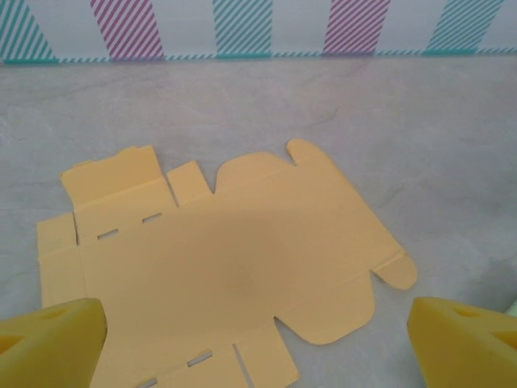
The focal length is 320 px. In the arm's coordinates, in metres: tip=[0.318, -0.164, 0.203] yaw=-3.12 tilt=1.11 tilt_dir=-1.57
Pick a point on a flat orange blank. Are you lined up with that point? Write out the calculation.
Flat orange blank: pixel (234, 259)
Going straight down, the gripper lands: below the image
Offset right in the image ≈ -0.013 m
Offset up in the image ≈ 0.107 m
Image right, in the arm's axes = (cos(yaw), sin(yaw)) = (cos(-3.12), sin(-3.12)) = (-1.000, -0.022)
Image up, in the arm's axes = (-sin(yaw), cos(yaw)) = (0.022, -1.000)
Move = offset right × image right + offset up × image up = -0.013 × (-1.000, -0.022) + 0.107 × (0.022, -1.000) = (0.015, -0.107) m
Goal = tip + move = (0.318, -0.164) + (0.015, -0.107) = (0.333, -0.271) m
Length of the move = √(0.015² + (-0.107)²) = 0.108 m
Lined up (within 0.02 m)? 0.108 ≥ 0.02, so no
